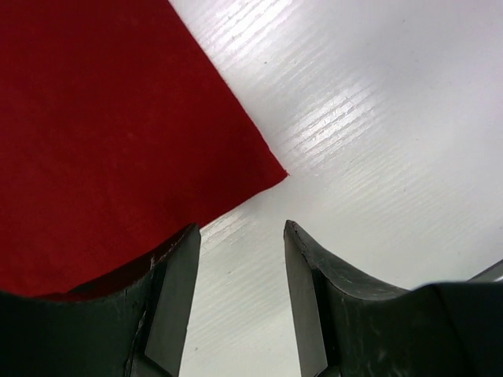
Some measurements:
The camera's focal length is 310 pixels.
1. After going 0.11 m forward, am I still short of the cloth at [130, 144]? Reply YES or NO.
NO.
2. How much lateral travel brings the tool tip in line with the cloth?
Left: 0.061 m.
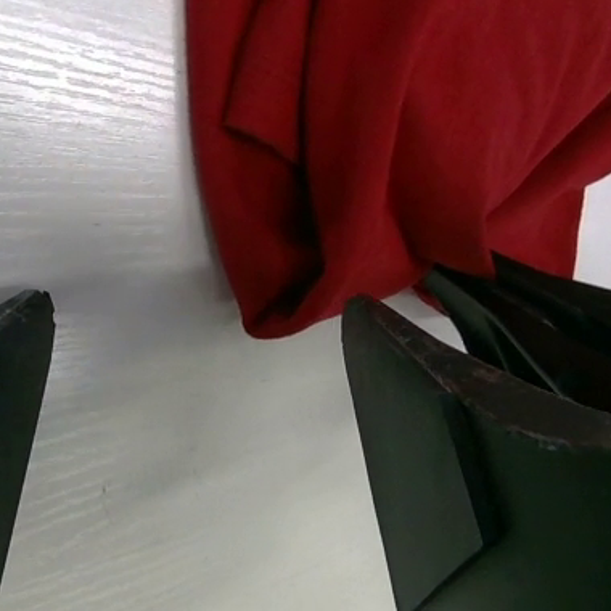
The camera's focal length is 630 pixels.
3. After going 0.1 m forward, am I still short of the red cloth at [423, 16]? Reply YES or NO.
NO.
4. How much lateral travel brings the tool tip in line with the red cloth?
Right: 0.060 m.
